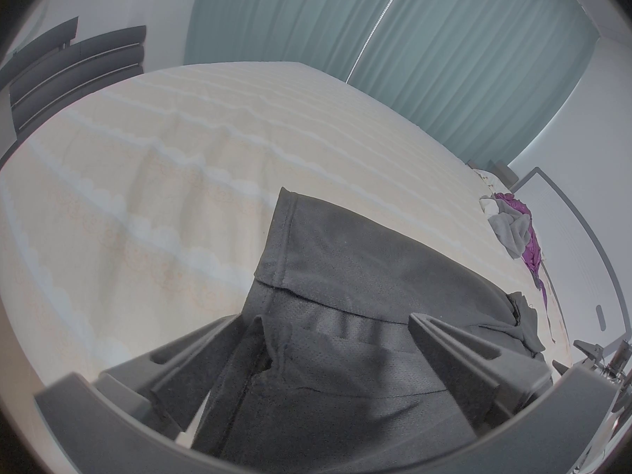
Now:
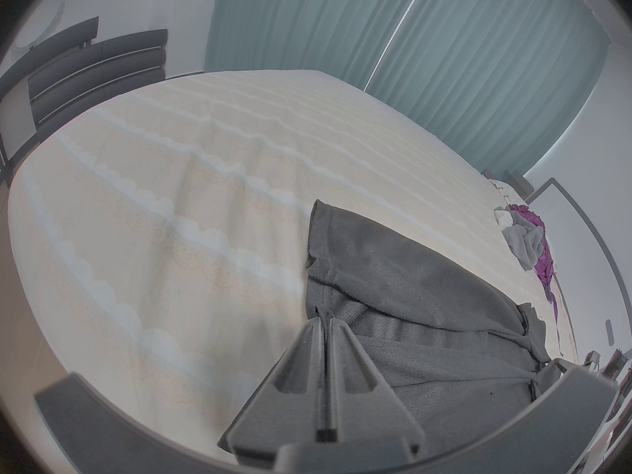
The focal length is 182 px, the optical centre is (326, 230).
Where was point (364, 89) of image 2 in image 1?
[346, 81]
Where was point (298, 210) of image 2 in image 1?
[261, 202]
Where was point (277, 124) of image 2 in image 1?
[247, 113]
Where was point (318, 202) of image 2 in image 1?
[282, 190]
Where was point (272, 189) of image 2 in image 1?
[233, 180]
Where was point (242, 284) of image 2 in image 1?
[194, 287]
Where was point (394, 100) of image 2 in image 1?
[376, 92]
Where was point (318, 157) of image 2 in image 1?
[289, 145]
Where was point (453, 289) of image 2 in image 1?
[439, 282]
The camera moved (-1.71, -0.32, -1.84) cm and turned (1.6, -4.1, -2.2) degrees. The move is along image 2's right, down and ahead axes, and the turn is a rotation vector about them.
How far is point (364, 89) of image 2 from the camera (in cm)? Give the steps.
Match in image 1: (346, 81)
Lens distortion: too large to triangulate
Depth ~ 124.2 cm
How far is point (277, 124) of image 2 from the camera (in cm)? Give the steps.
Match in image 1: (247, 113)
Lens distortion: too large to triangulate
Depth ~ 27.1 cm
